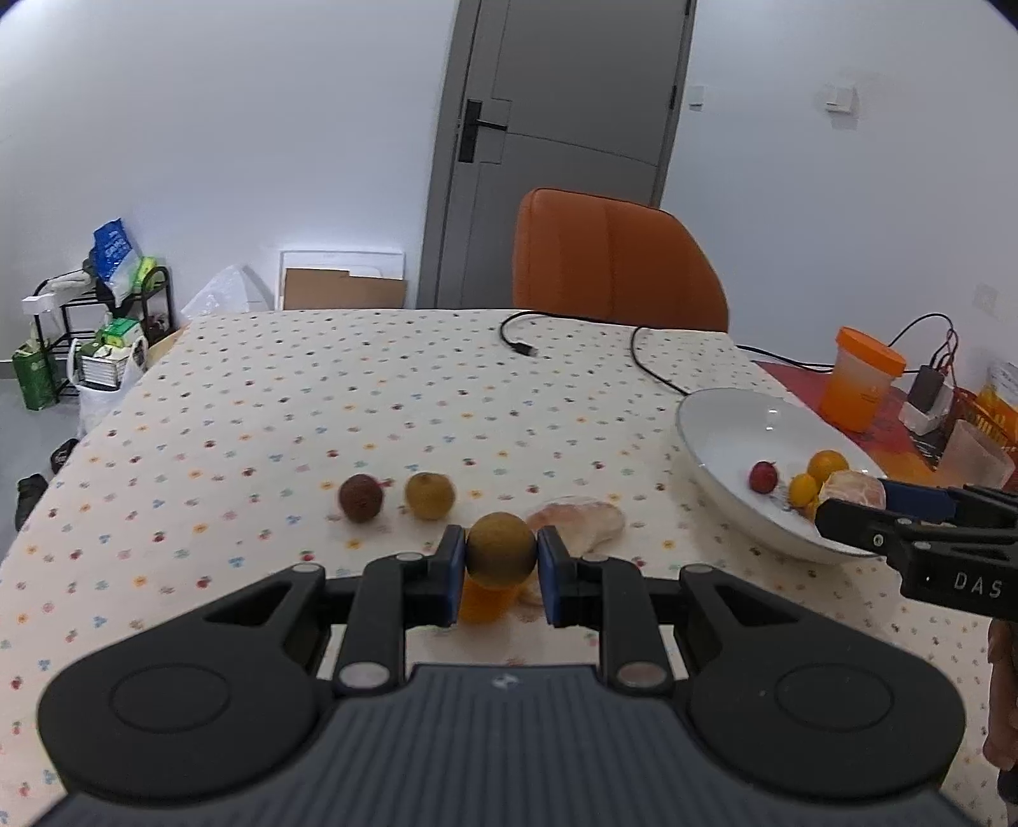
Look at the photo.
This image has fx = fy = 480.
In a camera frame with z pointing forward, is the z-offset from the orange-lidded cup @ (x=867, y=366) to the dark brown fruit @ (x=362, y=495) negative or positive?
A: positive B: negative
B
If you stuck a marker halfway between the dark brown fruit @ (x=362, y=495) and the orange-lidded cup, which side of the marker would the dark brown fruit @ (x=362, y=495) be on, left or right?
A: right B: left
B
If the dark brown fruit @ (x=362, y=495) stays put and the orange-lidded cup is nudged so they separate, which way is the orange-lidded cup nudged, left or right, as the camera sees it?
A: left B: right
B
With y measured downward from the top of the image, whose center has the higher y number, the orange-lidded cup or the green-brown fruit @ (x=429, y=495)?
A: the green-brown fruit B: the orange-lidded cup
A
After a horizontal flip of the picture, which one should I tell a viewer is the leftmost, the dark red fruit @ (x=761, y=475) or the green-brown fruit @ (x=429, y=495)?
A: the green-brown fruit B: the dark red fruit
B
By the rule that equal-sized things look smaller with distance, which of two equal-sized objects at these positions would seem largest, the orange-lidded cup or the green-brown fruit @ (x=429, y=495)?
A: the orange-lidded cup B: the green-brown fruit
B
